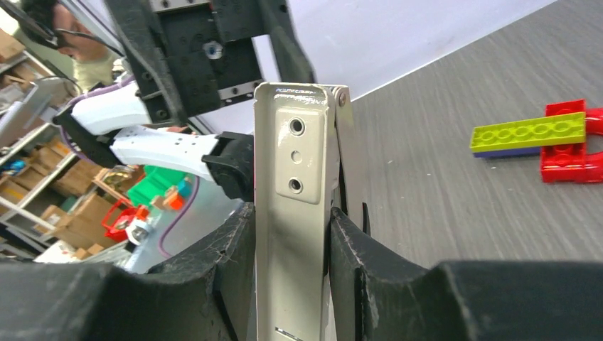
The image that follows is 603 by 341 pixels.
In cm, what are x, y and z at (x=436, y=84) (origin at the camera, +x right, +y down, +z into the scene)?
(23.2, -15.0, 51.2)

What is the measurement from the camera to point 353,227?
11.0 centimetres

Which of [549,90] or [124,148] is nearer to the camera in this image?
[549,90]

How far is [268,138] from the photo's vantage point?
0.377 ft

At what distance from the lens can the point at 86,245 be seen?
2953 millimetres

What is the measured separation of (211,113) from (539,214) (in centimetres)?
71.2

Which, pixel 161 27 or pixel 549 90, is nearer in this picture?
pixel 161 27

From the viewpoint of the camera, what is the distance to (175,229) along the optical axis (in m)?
0.729

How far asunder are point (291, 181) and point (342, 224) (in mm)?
25

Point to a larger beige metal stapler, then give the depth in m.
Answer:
[291, 234], 0.122 m

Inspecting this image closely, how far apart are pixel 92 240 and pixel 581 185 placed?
3.505 meters

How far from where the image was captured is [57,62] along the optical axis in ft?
11.666

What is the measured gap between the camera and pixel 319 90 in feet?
0.351

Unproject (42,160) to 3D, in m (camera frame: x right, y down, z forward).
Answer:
(-2.590, -0.143, 3.084)

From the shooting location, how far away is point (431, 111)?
1.559 feet

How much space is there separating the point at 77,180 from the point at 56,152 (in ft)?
1.250

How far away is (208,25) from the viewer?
260 mm

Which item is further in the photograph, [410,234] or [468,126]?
[468,126]
